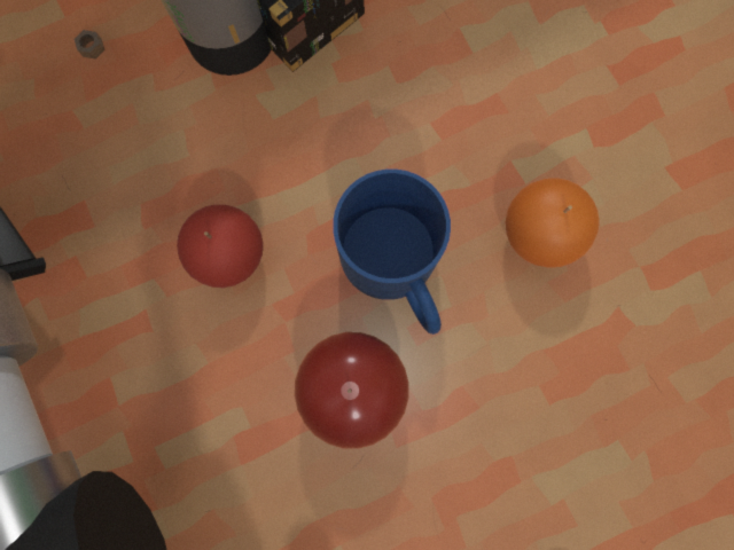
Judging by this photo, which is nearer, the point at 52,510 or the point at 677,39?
the point at 52,510

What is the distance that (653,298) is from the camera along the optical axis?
17.31 inches

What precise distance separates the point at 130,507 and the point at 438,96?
0.382 m

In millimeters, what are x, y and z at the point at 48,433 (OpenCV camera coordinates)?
(-241, 120, 425)

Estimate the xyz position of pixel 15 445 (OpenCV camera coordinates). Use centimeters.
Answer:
(-20.5, 9.9, 32.8)

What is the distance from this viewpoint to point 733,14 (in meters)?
0.482

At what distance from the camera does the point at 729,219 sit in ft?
1.478

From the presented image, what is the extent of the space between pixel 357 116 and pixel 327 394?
0.776 ft

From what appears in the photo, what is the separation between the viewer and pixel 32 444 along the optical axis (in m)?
0.336

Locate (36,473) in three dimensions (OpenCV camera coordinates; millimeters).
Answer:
(-189, 114, 320)

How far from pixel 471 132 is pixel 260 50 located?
0.612 ft

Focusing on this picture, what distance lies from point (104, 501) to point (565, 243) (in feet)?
1.113

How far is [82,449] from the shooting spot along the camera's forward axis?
0.422m

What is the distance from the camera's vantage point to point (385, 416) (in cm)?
36.3

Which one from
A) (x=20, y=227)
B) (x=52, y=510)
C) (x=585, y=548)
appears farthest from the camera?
(x=20, y=227)

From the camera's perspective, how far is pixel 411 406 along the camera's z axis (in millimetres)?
427

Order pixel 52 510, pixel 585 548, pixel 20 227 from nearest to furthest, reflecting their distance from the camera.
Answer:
pixel 52 510 → pixel 585 548 → pixel 20 227

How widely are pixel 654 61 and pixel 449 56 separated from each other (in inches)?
6.83

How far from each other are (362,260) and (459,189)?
0.323 ft

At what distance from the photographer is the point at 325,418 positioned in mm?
360

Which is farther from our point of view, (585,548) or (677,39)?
(677,39)

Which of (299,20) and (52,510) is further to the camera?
(299,20)

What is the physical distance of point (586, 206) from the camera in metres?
0.393
